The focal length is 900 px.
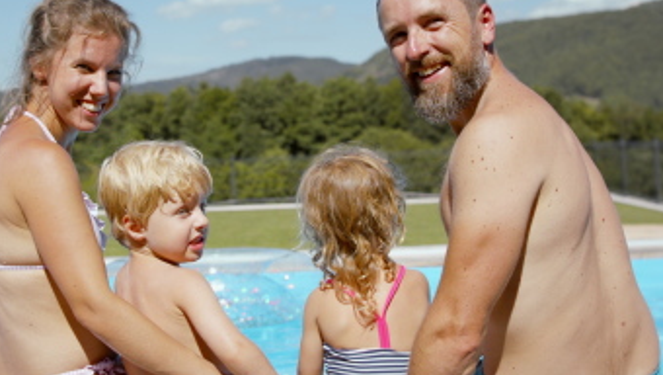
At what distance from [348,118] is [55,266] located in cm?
4425

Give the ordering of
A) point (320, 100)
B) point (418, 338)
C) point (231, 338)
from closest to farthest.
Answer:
point (418, 338) < point (231, 338) < point (320, 100)

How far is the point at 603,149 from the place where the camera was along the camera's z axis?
20.6 meters

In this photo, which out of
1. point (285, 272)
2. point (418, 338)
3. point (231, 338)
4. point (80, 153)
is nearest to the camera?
point (418, 338)

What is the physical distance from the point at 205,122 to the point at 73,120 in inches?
1701

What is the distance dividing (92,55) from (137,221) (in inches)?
19.3

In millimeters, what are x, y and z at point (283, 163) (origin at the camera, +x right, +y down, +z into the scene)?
(-1206, -614, 22672)

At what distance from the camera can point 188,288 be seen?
2410 millimetres

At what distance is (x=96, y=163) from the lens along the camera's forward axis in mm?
28595

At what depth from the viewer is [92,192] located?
18.7 meters

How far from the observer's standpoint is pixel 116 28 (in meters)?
2.56

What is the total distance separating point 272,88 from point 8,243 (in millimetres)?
45260

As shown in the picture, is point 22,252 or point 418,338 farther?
point 22,252

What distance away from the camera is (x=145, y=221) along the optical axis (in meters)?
2.50

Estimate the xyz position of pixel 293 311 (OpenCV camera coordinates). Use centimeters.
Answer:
(-33, 106, 781)

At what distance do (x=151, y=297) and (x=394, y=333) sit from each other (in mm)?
697

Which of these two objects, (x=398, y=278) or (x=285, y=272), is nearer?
(x=398, y=278)

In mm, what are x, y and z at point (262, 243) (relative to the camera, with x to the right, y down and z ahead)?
(-894, 713, 11630)

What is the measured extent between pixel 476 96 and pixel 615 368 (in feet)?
2.41

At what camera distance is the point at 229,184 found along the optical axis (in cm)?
2177

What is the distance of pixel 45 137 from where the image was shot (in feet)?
8.00

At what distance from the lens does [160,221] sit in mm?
2489
